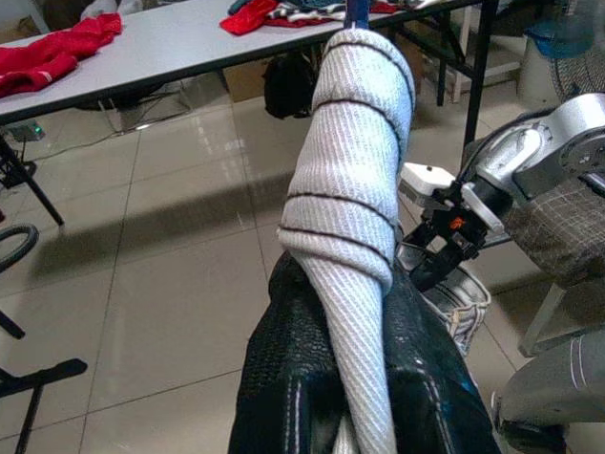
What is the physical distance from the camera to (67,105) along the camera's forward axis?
0.816m

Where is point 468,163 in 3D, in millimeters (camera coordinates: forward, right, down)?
(358, 154, -59)

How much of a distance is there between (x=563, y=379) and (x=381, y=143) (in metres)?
0.544

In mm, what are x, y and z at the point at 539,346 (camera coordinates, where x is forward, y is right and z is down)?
(971, 602, 303)

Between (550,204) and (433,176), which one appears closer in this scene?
(433,176)

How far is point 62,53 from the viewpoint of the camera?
0.926 metres

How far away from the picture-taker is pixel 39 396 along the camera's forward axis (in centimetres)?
103.9

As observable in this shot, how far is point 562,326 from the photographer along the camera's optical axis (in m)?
1.015

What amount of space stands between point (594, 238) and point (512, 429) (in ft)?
1.255

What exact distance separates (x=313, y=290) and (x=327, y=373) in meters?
0.014

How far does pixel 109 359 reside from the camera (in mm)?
1091

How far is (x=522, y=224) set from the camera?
812mm

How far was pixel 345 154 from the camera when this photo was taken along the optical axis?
0.216 feet

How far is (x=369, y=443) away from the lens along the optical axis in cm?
5.5

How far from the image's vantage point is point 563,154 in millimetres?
312

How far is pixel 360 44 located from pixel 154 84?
870mm

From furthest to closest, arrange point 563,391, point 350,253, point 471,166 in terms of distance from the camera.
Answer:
1. point 563,391
2. point 471,166
3. point 350,253

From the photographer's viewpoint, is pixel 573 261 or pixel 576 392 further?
pixel 573 261

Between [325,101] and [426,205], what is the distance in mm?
317

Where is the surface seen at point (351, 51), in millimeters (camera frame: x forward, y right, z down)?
(73, 9, -33)

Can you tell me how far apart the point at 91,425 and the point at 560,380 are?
3.396ft

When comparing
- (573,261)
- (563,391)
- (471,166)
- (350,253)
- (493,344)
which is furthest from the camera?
(493,344)

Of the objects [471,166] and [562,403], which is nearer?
[471,166]
